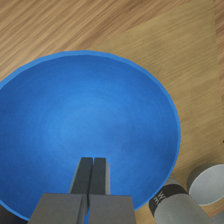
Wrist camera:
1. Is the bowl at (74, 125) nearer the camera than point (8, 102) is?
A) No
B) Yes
A
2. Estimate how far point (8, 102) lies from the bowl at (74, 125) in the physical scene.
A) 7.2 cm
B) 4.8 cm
A
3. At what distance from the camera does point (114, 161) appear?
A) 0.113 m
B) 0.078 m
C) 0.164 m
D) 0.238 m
C
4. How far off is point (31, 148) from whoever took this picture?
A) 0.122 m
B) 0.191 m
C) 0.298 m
A
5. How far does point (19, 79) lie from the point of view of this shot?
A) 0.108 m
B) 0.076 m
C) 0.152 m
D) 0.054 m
B
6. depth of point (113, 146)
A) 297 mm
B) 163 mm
B
